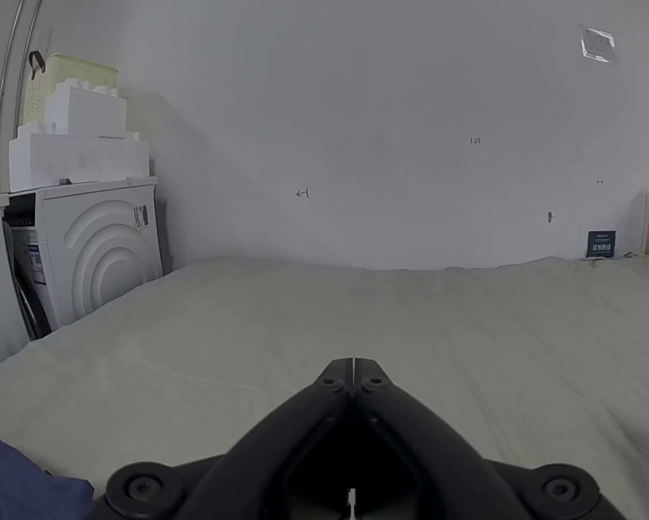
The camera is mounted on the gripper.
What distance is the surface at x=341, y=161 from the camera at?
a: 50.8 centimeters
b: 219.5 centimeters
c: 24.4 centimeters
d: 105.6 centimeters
d: 105.6 centimeters
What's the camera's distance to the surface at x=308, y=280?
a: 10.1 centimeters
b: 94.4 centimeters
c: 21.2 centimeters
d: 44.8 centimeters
b: 94.4 centimeters
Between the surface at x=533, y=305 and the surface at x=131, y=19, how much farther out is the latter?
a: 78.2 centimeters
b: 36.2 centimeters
b: 36.2 centimeters
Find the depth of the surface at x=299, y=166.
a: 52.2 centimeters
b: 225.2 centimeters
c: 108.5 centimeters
c: 108.5 centimeters
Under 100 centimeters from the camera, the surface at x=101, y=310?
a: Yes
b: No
a: Yes
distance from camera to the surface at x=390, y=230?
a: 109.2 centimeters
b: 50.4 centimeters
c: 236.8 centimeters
a: 109.2 centimeters
